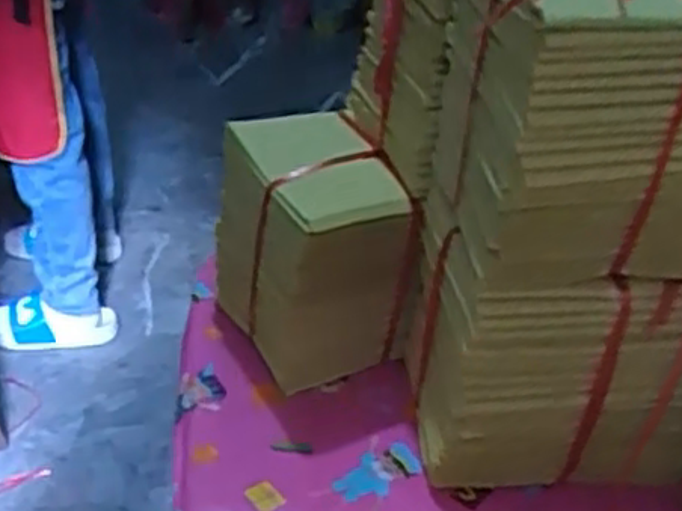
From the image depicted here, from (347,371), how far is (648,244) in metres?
0.234

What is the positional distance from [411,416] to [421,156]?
16.7 centimetres

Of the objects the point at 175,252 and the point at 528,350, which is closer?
the point at 528,350

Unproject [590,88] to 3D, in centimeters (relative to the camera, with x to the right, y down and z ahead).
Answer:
(10.8, -7.3, 43.0)

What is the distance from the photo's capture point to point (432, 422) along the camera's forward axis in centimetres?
58.5

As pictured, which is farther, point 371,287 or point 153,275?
point 153,275

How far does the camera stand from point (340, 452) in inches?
23.87

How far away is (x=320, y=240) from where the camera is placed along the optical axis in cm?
56.8

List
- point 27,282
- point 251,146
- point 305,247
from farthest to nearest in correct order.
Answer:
point 27,282, point 251,146, point 305,247

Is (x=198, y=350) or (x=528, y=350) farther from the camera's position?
(x=198, y=350)

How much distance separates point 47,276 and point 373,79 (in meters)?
1.230

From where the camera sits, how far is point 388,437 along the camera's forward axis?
0.621 meters

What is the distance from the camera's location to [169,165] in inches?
83.94

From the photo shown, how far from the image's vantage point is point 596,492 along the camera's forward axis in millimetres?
580

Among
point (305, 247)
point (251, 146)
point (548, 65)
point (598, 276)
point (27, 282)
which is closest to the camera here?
point (548, 65)

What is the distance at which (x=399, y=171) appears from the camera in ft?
2.020

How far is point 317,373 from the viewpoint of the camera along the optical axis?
2.115 ft

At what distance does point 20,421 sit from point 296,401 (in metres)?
1.166

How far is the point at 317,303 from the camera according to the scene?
1.987 ft

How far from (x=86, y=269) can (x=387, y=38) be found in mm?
1227

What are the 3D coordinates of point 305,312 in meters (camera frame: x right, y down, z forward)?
(-0.022, 0.036, 0.611)

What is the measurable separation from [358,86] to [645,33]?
0.270 metres

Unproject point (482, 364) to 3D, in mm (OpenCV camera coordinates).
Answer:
(75, 58, 523)
